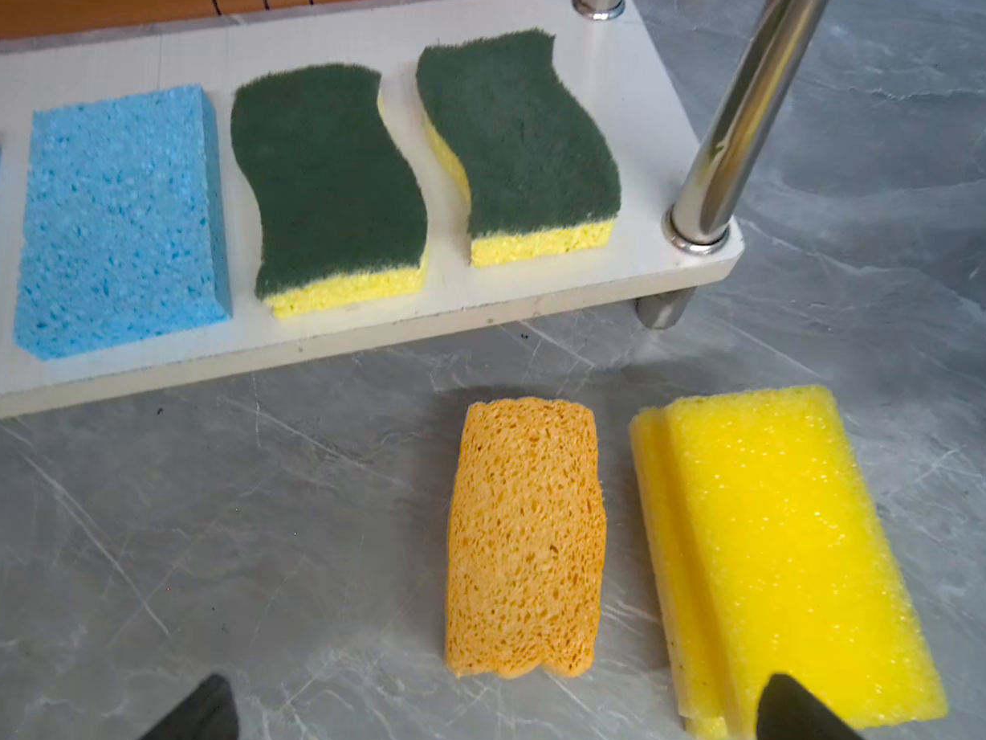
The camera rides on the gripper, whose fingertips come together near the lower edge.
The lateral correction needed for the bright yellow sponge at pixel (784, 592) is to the right.
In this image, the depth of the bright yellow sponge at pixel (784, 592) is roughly 0.191 metres.
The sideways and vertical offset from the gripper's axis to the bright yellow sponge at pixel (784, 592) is 0.102 metres right and 0.055 metres down.
